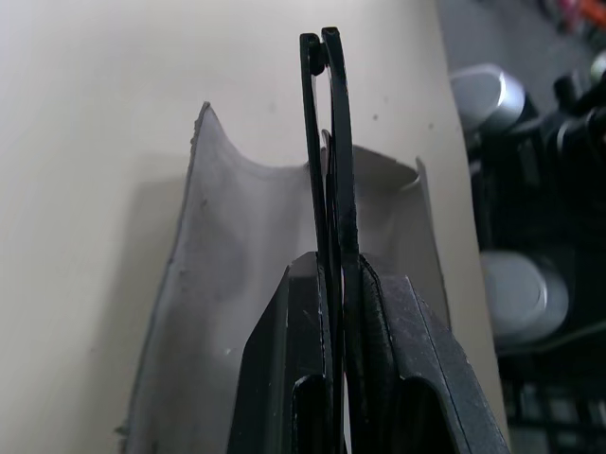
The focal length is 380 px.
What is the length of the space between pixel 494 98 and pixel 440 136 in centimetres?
24.2

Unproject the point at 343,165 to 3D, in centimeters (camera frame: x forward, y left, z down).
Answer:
(8.6, -0.9, -1.4)

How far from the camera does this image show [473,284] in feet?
0.656

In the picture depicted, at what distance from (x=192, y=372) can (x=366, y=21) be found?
242 millimetres

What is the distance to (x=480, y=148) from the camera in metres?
0.428

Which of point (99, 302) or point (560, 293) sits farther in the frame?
point (560, 293)

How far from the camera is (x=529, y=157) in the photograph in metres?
0.347

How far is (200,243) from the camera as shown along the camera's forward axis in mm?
162

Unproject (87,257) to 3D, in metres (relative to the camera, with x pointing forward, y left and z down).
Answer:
(0.147, 0.088, 0.012)

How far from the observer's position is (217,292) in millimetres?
157

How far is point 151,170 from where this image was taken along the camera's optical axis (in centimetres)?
16.7

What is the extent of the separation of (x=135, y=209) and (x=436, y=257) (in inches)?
5.91

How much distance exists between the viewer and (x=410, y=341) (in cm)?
6.3

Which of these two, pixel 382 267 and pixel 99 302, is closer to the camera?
pixel 382 267

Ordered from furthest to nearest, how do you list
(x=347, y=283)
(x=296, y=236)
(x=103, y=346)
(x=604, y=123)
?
1. (x=604, y=123)
2. (x=296, y=236)
3. (x=103, y=346)
4. (x=347, y=283)

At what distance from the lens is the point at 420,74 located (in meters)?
0.250

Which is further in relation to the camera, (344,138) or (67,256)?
(67,256)

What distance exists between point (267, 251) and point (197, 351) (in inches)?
2.08

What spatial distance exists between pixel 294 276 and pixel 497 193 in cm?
37.0

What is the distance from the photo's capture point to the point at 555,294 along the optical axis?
324 millimetres

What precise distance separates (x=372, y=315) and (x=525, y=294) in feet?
1.089

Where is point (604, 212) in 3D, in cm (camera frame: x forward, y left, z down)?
(29.2, -23.9, -1.2)

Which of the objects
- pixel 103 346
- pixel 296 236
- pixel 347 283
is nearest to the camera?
pixel 347 283
